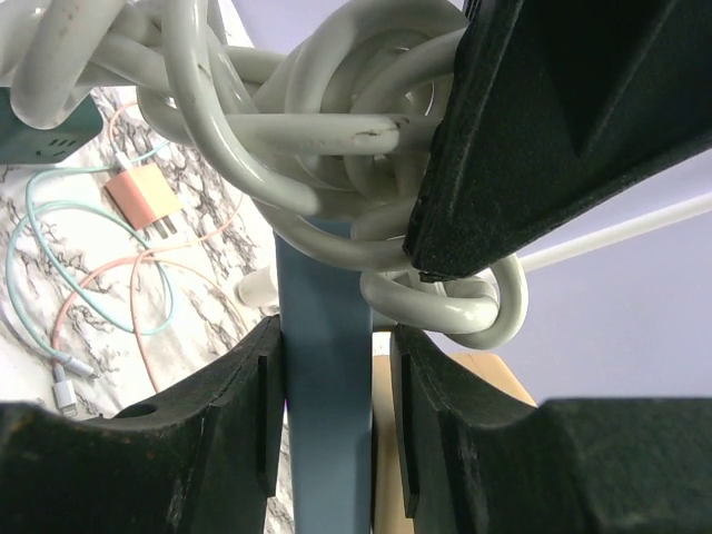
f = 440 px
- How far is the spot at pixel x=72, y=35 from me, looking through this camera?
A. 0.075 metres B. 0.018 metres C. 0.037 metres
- A. 0.075 metres
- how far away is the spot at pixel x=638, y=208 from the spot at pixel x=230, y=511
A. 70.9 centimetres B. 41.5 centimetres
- A. 70.9 centimetres
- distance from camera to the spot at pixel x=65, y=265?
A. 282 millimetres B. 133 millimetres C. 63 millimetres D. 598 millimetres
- A. 282 millimetres
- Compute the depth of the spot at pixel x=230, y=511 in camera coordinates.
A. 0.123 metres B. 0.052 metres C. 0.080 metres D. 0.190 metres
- C. 0.080 metres
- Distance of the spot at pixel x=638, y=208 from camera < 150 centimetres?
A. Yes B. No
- A. Yes
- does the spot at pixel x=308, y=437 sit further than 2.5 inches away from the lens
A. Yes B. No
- A. Yes
